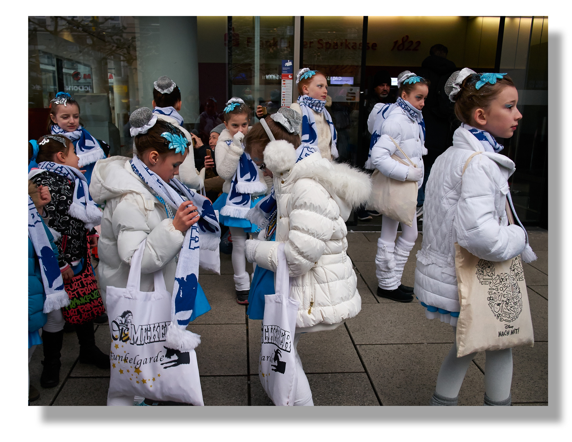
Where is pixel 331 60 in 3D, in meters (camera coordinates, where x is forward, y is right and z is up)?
(7.90, 0.78, 2.73)

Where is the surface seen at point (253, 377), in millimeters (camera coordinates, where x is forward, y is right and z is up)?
(3436, -241, -1155)

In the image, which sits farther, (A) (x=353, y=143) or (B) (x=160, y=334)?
(A) (x=353, y=143)

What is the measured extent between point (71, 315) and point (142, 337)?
3.73 ft

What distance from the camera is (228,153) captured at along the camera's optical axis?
4598mm

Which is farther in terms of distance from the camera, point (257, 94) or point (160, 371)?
point (257, 94)

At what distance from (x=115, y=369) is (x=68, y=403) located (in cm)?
94

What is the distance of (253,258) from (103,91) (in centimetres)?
602

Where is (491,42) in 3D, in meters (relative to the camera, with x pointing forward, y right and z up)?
(9.26, 4.10, 3.56)

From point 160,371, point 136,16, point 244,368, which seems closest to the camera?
point 160,371

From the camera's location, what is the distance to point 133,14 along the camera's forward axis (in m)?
2.56

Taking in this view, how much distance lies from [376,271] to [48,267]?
325 cm

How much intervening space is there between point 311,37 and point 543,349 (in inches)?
239

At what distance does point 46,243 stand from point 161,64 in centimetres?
530

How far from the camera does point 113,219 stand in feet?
8.25

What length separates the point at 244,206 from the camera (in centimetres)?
467

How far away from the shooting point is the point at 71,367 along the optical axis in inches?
140

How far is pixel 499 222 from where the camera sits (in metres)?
2.49

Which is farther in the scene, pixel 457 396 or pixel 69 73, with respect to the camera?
pixel 69 73

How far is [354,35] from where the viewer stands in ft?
25.6

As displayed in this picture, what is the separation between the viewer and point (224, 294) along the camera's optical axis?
5.04 meters

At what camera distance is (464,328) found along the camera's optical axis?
242 centimetres

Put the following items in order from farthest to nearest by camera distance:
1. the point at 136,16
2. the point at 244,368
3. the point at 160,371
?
the point at 136,16
the point at 244,368
the point at 160,371
